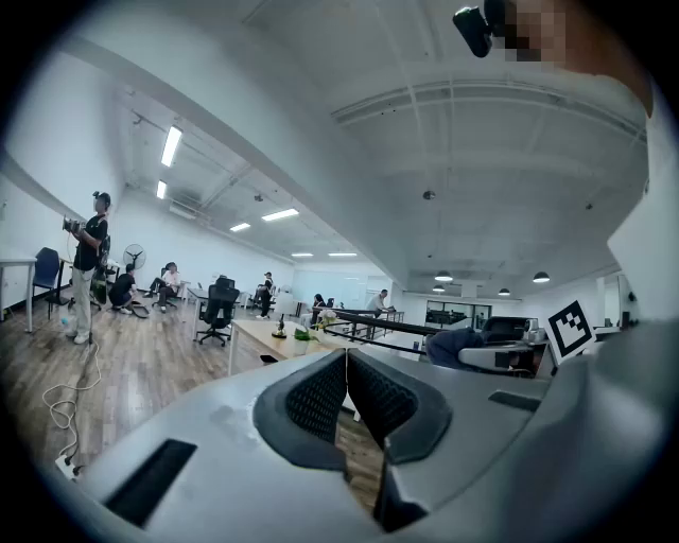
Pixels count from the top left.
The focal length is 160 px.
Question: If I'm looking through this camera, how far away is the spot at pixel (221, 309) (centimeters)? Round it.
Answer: 218

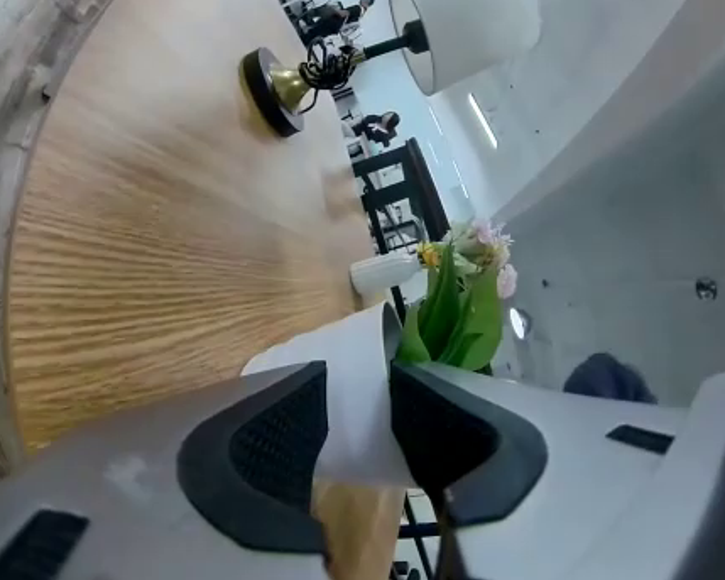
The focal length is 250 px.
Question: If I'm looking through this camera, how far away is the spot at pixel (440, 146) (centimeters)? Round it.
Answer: 467

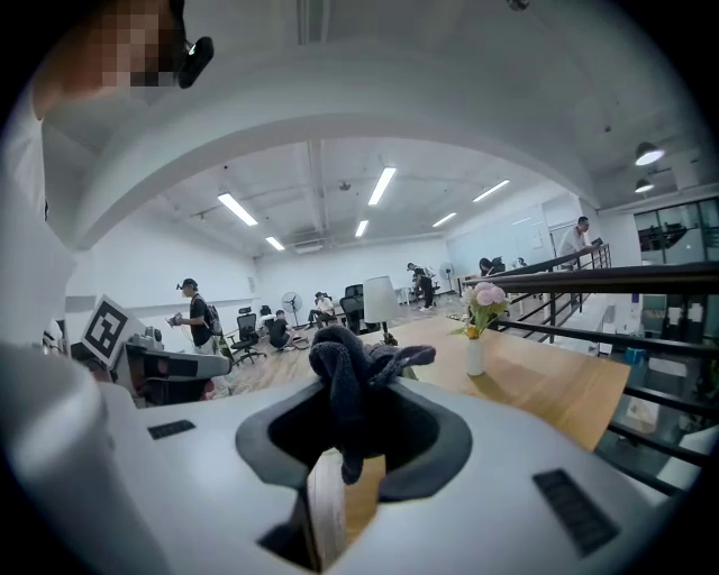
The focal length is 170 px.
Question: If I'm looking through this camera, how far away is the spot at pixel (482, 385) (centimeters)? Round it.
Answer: 40

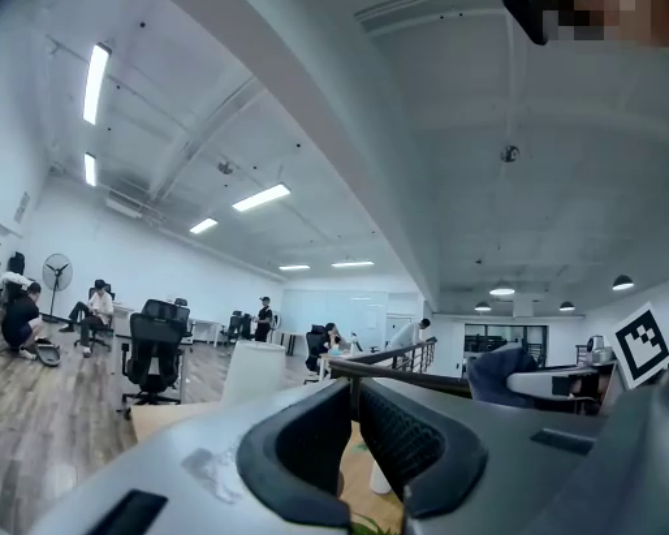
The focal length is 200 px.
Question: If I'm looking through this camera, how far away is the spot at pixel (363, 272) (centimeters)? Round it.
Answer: 569

